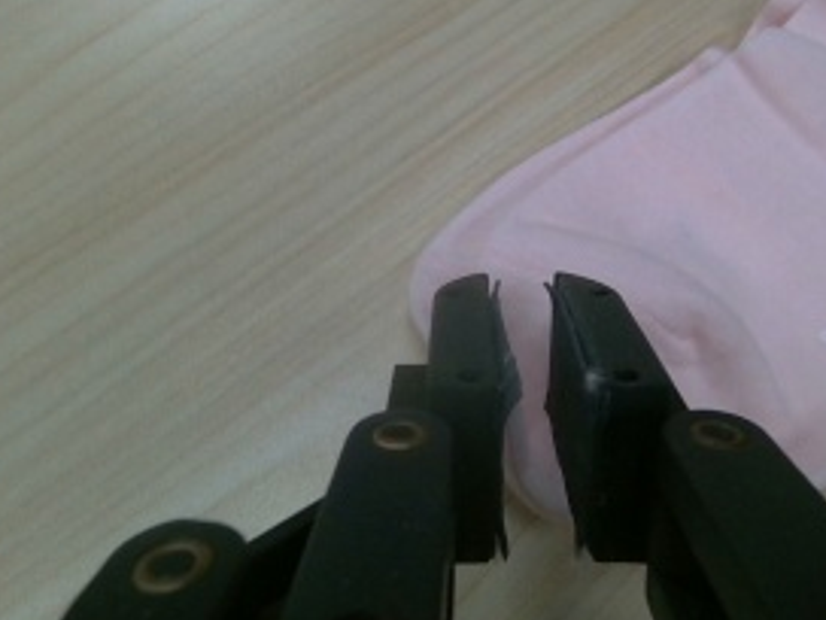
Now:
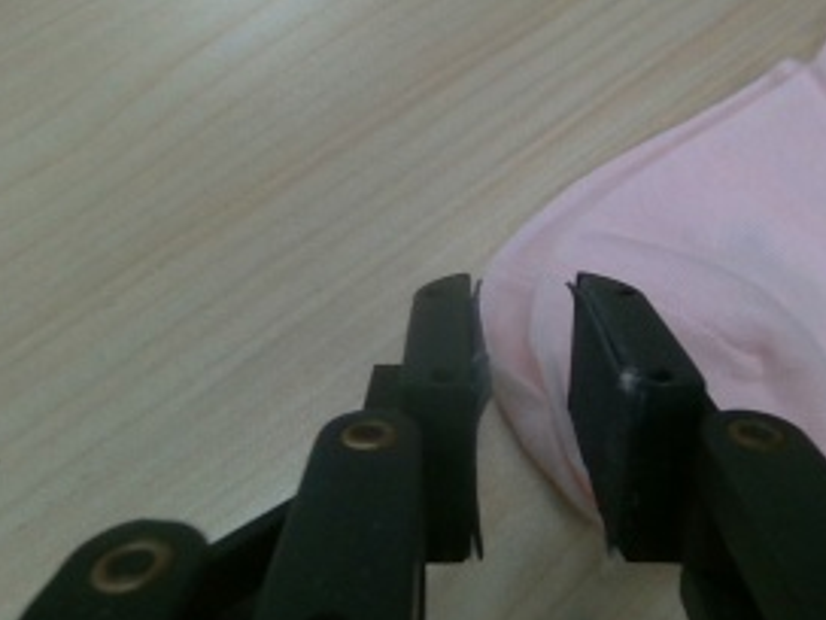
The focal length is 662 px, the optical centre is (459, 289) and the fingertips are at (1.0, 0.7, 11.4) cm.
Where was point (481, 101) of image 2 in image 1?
[386, 96]
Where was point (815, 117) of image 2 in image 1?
[740, 104]
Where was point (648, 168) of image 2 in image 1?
[580, 157]
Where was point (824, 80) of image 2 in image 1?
[747, 68]
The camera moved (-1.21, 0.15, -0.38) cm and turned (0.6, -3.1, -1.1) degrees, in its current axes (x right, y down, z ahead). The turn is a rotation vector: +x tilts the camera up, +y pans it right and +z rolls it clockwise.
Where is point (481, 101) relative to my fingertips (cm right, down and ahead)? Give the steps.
In image 1: (386, 96)
Lens distortion: small
With the camera's turn undone = (386, 96) rotated by (-0.6, 3.1, 1.1) degrees = (426, 103)
Parallax in x = 426 - 481 = -55 px
Pixels from centre = 426 - 459 = -33 px
Depth = (focal length * move right - pixels from centre * move ahead) / parallax = (662 * (-1.21) - (-33) * (-0.38)) / (-55) = (-801.02 - 12.54) / (-55) = -813.56 / (-55) = 14.8 cm
Right of the camera = (x - centre x) * depth / focal length = (481 - 459) * 14.8 / 662 = 0.5 cm
Down from the camera = (y - centre y) * depth / focal length = (101 - 289) * 14.8 / 662 = -4.2 cm
Offset = (right, down, depth) - fingertips = (0.5, -4.2, 14.8) - (1.0, 0.7, 11.4) = (-0.5, -4.9, 3.4) cm
Between the fingers? no
